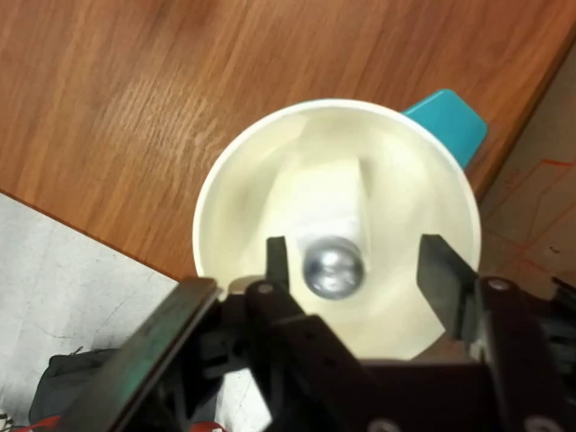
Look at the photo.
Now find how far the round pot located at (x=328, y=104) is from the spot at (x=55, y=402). I'd say 92.2 cm.
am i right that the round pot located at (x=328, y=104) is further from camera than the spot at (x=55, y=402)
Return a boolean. False
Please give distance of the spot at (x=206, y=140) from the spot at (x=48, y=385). 84.6 cm or so.
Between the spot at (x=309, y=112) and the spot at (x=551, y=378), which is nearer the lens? the spot at (x=551, y=378)
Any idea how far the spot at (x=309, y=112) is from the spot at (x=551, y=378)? approx 13.3 cm
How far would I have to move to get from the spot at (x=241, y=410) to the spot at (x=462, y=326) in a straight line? I get 108.8 cm.
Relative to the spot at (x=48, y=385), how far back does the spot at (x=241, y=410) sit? Around 23.7 cm, I think.
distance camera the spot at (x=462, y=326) Somewhere near 13.4 cm.
